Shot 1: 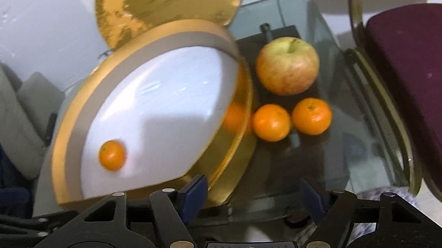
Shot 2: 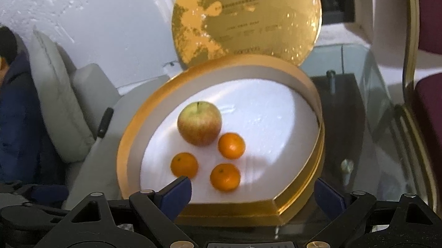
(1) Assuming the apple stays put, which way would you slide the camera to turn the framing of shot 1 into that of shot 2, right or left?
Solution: right
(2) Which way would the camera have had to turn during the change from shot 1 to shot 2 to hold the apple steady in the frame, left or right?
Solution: left
